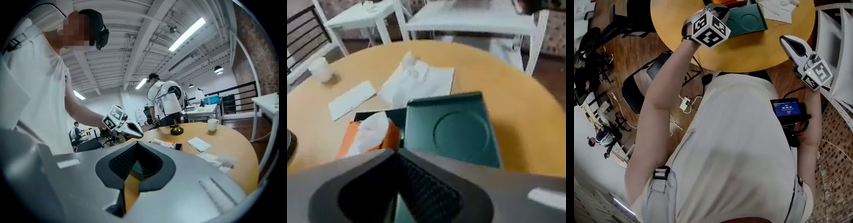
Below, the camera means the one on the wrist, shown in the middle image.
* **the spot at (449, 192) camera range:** 2.7 inches.
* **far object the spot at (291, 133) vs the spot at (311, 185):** The spot at (291, 133).
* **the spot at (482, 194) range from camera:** 2.4 inches.
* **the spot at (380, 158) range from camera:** 3.8 inches.
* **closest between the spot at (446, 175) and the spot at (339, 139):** The spot at (446, 175).
